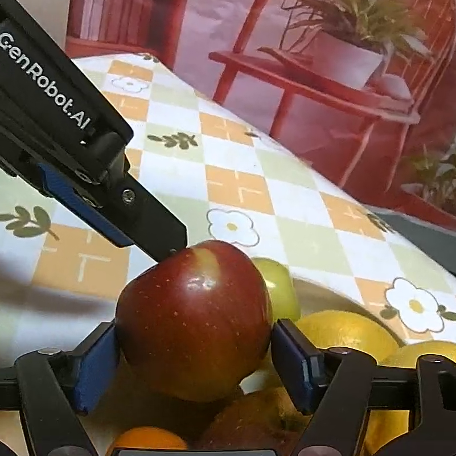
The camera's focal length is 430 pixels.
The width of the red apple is 5.1cm.
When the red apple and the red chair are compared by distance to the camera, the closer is the red apple.
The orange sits 15.0cm from the camera.
